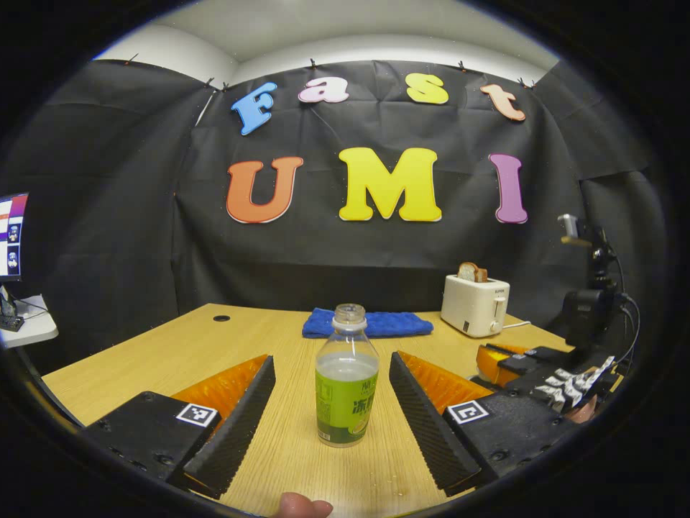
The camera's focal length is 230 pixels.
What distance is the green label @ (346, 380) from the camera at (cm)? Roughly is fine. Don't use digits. Sixteen centimetres.
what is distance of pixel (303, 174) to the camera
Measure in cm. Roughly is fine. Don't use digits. Seventy-five centimetres.
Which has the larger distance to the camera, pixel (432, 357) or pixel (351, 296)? Pixel (351, 296).
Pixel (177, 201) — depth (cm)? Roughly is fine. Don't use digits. Seventy-four centimetres.
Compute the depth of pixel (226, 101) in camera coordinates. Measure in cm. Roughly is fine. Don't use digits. Seventy-nine centimetres.
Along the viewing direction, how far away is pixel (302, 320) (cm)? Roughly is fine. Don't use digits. Sixty-four centimetres.
